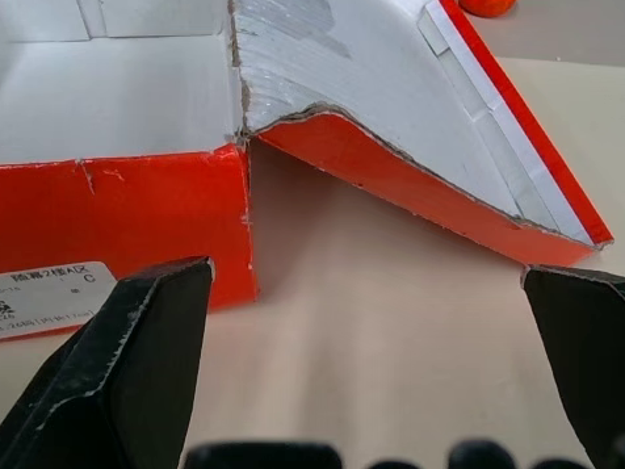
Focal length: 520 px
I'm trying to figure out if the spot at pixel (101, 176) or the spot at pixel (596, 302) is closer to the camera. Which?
Pretty sure it's the spot at pixel (596, 302).
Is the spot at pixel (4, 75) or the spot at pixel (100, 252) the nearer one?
the spot at pixel (100, 252)
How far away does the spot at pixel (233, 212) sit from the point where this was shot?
Roughly 13.9 cm.
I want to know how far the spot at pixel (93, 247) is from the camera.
Roughly 14.1 cm from the viewpoint.
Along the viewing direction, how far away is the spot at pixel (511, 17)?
I'd estimate 36.8 cm.
